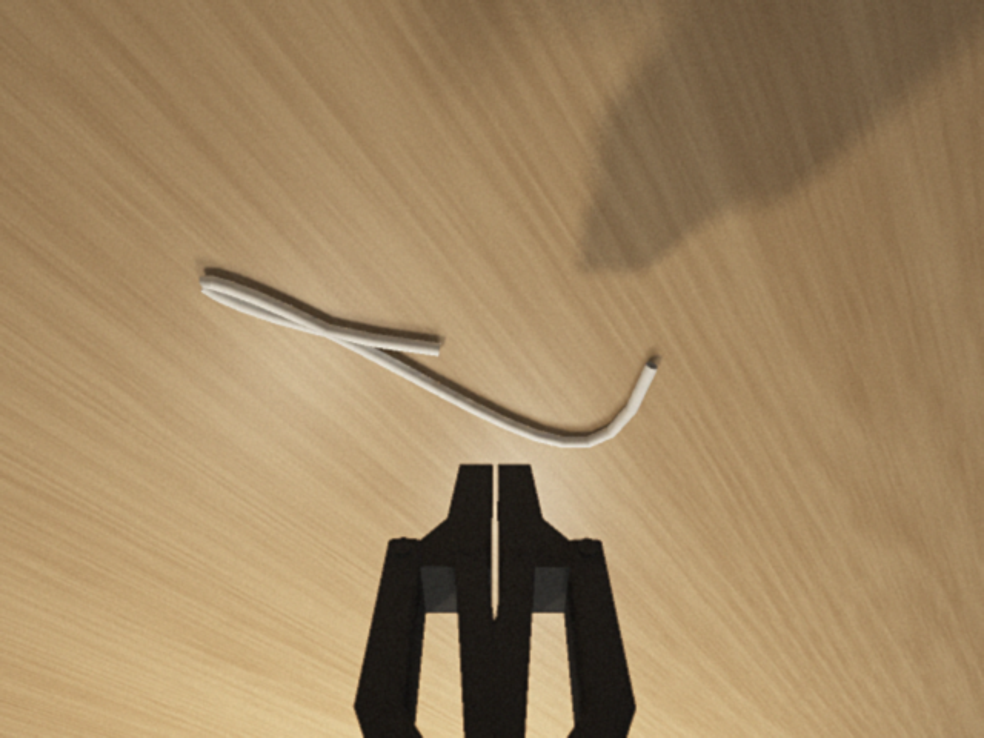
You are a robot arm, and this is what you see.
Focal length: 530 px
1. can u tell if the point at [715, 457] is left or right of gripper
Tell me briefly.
The point at [715, 457] is positioned to the gripper's right.
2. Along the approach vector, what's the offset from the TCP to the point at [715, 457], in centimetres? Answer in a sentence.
For the fingertips to be even with the point at [715, 457], the arm must advance 6.2cm.
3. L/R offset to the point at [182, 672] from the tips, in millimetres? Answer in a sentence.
The lateral shift required before the jaws line up with the point at [182, 672] is 212mm left.
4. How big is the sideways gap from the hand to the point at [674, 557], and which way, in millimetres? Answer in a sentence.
Seen from the wrist camera, the point at [674, 557] is offset from the fingertips by 92mm right.
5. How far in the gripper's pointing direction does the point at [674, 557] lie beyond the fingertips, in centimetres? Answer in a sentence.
Depth-wise, along the approach, the point at [674, 557] lies in front of the fingers by 6.6cm.
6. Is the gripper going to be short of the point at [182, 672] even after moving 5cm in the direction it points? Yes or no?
Yes
